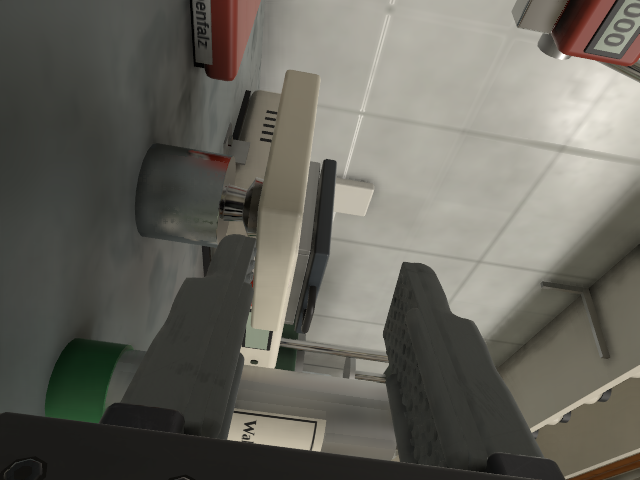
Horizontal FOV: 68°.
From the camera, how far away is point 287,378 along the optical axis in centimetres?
16.7

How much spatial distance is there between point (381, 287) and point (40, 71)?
37.51 inches

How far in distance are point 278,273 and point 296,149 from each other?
5.4 centimetres

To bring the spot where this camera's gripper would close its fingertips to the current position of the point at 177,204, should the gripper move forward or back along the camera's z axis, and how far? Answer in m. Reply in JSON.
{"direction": "forward", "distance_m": 0.056}

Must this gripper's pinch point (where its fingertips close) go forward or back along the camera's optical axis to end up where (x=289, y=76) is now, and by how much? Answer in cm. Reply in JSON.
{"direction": "forward", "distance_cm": 5.6}

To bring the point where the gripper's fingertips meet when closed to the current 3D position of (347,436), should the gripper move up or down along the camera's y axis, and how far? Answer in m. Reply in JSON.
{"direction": "down", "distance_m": 0.051}

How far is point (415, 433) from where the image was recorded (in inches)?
4.29

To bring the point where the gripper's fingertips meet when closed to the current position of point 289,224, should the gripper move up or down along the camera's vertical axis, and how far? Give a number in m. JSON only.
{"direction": "up", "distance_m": 0.021}

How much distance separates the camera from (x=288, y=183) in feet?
0.577

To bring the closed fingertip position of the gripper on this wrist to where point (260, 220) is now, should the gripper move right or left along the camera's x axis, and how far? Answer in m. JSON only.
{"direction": "left", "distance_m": 0.023}

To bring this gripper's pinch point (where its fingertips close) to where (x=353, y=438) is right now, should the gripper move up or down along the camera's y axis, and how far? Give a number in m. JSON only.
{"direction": "down", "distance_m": 0.052}

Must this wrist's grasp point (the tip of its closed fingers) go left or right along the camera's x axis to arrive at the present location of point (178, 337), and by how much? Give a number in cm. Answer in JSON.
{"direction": "left", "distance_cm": 2.9}

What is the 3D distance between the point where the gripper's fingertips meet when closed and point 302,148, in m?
0.062

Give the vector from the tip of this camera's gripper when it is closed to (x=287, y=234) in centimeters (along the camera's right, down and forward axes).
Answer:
(-1.3, -1.7, 2.7)

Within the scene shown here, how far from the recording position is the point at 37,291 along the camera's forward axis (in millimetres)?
135

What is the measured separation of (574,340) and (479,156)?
522 millimetres

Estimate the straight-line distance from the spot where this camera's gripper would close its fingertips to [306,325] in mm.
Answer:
356

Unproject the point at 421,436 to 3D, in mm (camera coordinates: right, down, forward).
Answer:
(22, 43, 105)

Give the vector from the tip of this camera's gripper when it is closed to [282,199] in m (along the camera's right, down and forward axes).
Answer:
(-0.014, -0.030, 0.019)

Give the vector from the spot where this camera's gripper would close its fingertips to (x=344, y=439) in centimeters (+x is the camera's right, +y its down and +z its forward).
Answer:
(0.7, 5.2, 0.7)
